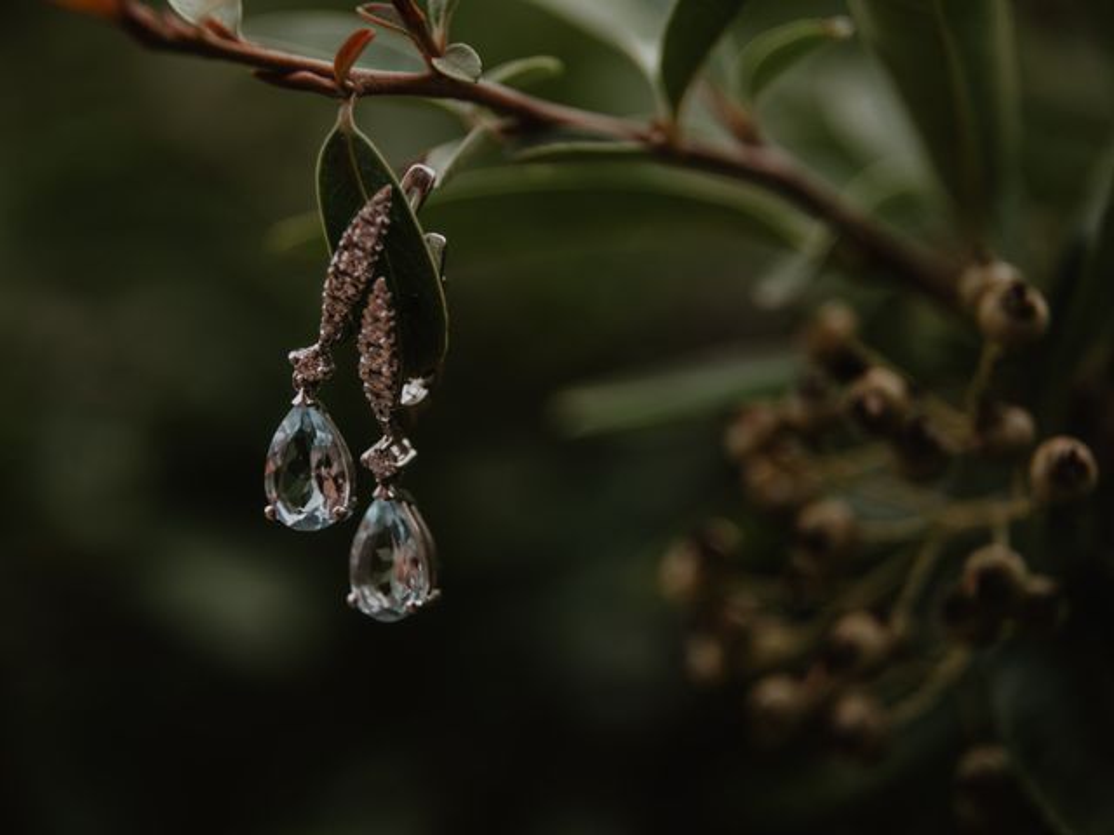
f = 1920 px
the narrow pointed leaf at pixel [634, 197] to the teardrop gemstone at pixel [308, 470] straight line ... 2 in
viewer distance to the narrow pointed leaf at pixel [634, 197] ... 7 in
